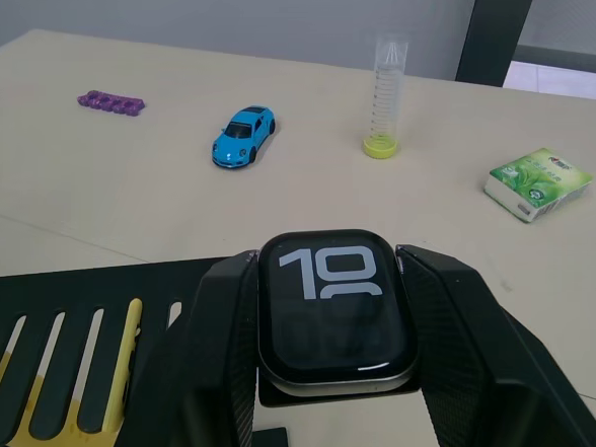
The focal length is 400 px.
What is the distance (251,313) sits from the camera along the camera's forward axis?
82mm

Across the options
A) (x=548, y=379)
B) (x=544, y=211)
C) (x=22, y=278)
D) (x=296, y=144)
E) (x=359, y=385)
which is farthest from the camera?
(x=296, y=144)

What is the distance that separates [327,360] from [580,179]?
39.2cm

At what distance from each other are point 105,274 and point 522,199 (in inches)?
14.01

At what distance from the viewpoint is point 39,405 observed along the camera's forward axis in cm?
9.3

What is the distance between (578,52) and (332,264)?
785 mm

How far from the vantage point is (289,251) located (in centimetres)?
9.8

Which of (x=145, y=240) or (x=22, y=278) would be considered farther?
(x=145, y=240)

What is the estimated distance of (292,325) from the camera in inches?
3.36

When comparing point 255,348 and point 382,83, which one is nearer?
point 255,348

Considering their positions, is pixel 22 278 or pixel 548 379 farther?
pixel 22 278

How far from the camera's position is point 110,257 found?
0.35m

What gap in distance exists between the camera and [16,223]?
0.38m

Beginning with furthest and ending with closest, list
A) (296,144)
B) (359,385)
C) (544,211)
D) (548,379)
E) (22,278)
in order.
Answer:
(296,144) → (544,211) → (22,278) → (359,385) → (548,379)

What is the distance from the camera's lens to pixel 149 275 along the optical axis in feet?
0.36

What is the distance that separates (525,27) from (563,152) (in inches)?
14.00

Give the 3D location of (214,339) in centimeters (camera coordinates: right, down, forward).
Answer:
(-1.3, 1.8, 6.3)

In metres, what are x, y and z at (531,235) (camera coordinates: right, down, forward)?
(0.205, 0.011, 0.356)

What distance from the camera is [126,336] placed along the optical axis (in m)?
0.10

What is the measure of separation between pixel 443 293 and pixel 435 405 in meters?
0.02

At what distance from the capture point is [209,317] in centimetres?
6.8

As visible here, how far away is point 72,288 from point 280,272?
6.3 centimetres

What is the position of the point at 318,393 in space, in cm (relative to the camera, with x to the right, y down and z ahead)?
(0.4, 3.5, 8.2)
